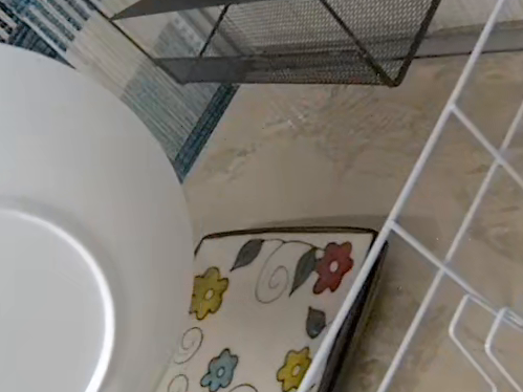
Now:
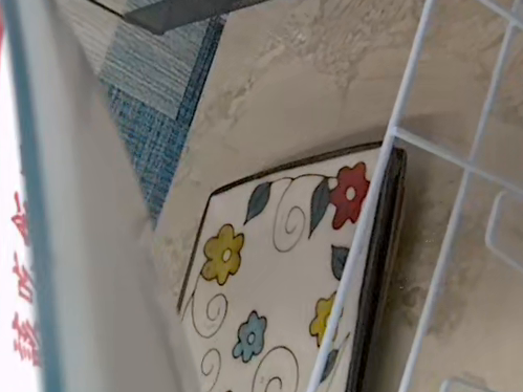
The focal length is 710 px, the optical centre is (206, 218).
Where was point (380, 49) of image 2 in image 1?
[378, 149]
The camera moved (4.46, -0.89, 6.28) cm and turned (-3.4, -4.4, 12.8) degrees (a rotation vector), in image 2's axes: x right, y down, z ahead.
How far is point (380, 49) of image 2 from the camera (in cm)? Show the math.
Match in image 1: (378, 149)
Lens distortion: small, but non-square pixels can throw off triangulation
Depth by eye ≈ 55.9 cm
